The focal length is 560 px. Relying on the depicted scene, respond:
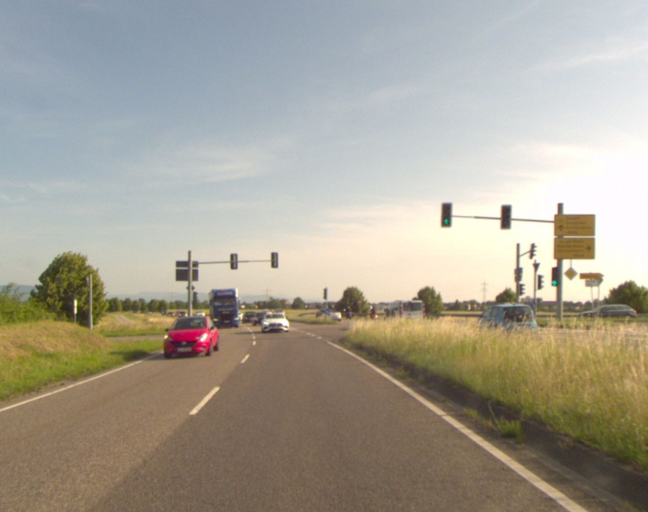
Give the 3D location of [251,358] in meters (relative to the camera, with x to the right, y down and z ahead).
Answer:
(-2.55, 3.63, 19.34)

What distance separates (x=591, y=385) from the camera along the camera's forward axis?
8.02 m

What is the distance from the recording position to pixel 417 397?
10041mm

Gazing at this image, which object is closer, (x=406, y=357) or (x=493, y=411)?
(x=493, y=411)

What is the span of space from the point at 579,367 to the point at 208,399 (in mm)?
6553

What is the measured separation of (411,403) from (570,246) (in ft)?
91.7

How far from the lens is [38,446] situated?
7.14 meters

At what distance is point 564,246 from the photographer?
33856 millimetres

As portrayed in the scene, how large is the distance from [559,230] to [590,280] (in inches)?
141

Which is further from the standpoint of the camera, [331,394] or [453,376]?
[331,394]

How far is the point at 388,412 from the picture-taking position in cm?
874

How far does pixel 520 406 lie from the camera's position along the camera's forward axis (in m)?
7.38

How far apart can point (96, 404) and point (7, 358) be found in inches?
233

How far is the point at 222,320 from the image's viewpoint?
176ft

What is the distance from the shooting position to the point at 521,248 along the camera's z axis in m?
53.4

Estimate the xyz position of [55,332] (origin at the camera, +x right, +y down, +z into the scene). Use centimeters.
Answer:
(-1019, 289, 2066)

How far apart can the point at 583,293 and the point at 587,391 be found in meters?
28.0

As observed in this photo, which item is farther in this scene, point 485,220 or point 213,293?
point 213,293

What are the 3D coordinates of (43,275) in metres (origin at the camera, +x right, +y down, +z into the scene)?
(-23.39, 1.67, 45.98)

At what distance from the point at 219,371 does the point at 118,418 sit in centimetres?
689

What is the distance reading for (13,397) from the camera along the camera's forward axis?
11315 mm

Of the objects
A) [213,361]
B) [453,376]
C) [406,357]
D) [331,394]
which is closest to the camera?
[453,376]

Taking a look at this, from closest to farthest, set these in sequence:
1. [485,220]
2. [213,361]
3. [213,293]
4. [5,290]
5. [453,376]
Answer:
[453,376], [213,361], [5,290], [485,220], [213,293]
